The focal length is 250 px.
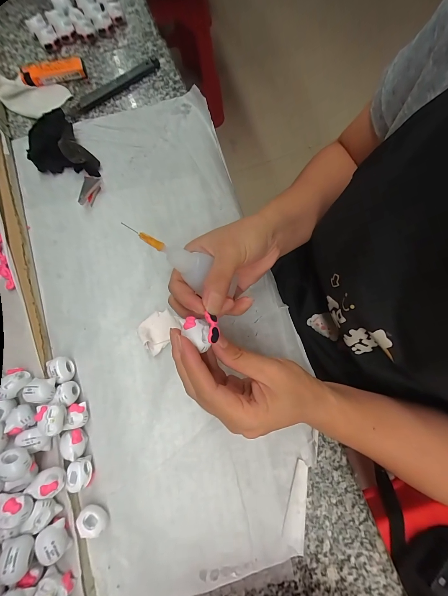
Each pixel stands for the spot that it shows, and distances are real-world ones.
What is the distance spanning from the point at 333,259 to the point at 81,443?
0.941ft

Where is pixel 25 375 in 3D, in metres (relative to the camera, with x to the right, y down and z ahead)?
(-0.180, 0.070, 0.231)

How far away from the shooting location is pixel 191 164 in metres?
0.309

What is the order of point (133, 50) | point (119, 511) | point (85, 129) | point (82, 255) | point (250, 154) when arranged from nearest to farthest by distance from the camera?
point (119, 511)
point (82, 255)
point (85, 129)
point (133, 50)
point (250, 154)

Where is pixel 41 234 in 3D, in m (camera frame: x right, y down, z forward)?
(-0.209, -0.073, 0.291)

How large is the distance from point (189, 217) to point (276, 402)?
0.719ft

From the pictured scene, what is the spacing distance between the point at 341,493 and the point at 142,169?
0.402 metres

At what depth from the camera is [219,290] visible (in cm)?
18.1

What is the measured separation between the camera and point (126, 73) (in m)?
0.338

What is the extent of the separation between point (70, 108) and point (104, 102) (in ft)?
0.141

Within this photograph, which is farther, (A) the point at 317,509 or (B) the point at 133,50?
(B) the point at 133,50

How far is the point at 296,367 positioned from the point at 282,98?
4.914ft

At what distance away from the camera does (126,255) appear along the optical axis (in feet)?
0.927

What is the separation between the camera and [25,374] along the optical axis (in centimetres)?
23.1

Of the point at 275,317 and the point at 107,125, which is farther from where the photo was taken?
the point at 107,125

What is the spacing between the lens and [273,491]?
233mm

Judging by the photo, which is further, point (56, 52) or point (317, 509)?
point (56, 52)

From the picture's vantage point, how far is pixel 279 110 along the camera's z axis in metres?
1.315

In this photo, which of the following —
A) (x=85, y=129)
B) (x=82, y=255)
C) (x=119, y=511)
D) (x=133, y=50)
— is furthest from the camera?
(x=133, y=50)

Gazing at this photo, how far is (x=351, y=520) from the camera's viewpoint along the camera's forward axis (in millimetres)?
230

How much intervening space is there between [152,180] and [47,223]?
0.131m

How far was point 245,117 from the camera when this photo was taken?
1.261 metres

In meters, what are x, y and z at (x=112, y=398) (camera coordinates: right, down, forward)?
(-0.109, 0.099, 0.250)
